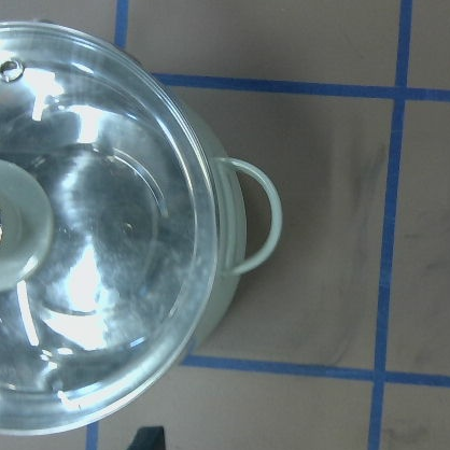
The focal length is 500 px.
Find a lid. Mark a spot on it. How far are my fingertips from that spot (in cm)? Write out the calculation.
Where the fingertips would meet: pixel (314, 433), depth ~ 16.0 cm
Lid: pixel (74, 230), depth ~ 33.4 cm
Forward = object depth - fingertip depth = 33.4 - 16.0 = 17.4 cm
Right of the fingertips ~ -14.9 cm
Down from the fingertips ~ -7.0 cm
Straight-line distance = sqrt(forward**2 + right**2 + down**2) = sqrt(17.4**2 + (-14.9)**2 + (-7.0)**2) = 24.0 cm
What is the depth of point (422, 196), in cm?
41.5
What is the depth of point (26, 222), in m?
0.259
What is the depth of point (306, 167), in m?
0.419
